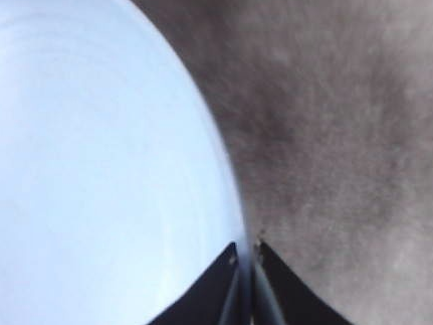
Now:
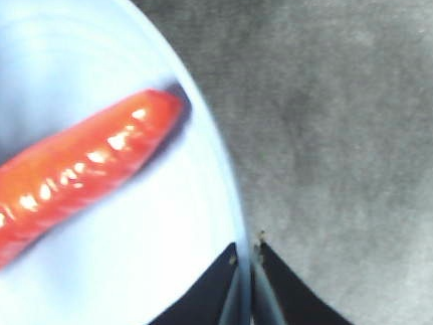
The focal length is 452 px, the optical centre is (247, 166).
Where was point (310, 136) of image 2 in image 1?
[237, 152]
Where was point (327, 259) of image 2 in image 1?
hidden
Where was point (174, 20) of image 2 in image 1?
hidden
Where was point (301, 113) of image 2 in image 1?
[228, 130]
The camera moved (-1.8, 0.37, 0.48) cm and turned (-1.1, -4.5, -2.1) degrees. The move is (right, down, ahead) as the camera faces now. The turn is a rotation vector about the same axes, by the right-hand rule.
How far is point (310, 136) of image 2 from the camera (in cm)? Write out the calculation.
In image 1: (237, 152)
Lens distortion: small
With the camera's turn undone = (237, 152) rotated by (1.1, 4.5, 2.1) degrees = (273, 144)
Disparity in x = 273 - 310 = -37 px
Pixels from centre = 273 - 247 = 26 px
Depth = (focal length * move right - pixels from centre * move ahead) / disparity = (452 * (-1.8) - 26 * 0.48) / (-37) = (-813.6 - 12.48) / (-37) = -826.08 / (-37) = 22.3 cm
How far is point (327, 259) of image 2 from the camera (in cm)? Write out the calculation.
In image 1: hidden, so can't triangulate
Estimated depth: about 21.2 cm
